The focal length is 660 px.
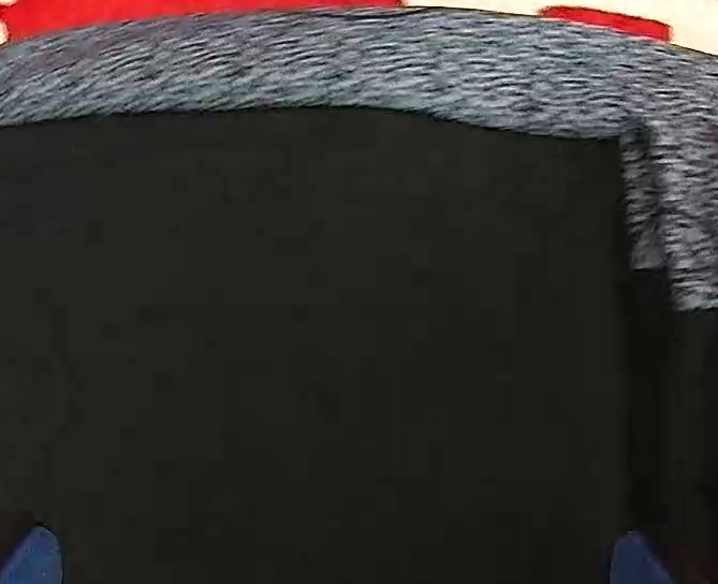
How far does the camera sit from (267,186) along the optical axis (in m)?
0.161

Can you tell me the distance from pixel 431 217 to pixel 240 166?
0.161 feet

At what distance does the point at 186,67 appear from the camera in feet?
0.516

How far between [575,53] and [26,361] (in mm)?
166

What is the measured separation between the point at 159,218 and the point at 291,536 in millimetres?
86

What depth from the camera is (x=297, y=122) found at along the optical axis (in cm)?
15.8

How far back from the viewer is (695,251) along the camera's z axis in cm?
13.3

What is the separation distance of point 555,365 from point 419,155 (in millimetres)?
59

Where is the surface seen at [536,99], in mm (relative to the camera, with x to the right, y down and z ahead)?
(44, -48, 154)

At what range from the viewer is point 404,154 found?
157 mm

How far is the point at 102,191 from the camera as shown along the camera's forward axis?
0.546 ft

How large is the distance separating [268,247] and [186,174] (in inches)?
1.15

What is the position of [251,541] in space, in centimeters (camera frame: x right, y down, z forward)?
(-2.4, 5.7, 14.1)

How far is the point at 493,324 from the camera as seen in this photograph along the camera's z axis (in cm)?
15.1

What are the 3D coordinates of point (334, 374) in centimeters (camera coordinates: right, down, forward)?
(-0.6, 1.9, 15.2)

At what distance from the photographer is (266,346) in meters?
0.156

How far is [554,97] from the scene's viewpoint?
0.154 metres

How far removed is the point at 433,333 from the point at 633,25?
0.124m
